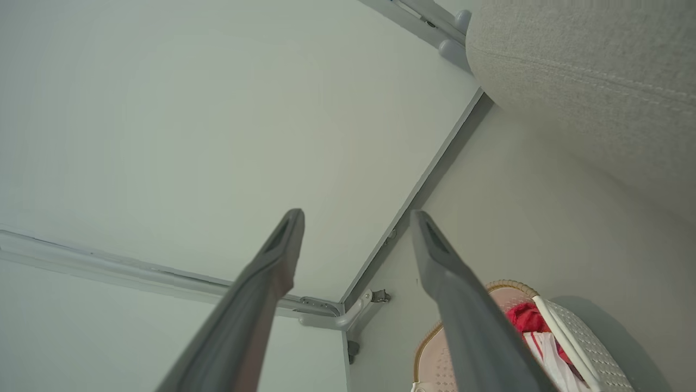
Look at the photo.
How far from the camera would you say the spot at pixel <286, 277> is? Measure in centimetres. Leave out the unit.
8.8
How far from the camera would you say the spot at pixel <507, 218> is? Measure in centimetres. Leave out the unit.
59.4
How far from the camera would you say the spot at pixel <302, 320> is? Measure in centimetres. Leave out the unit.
92.5
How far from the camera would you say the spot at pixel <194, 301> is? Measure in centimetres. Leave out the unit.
83.0
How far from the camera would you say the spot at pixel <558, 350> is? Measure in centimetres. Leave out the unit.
35.7
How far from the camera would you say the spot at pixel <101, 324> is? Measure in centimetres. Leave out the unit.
66.9
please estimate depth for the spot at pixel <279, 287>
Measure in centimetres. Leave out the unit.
8.6
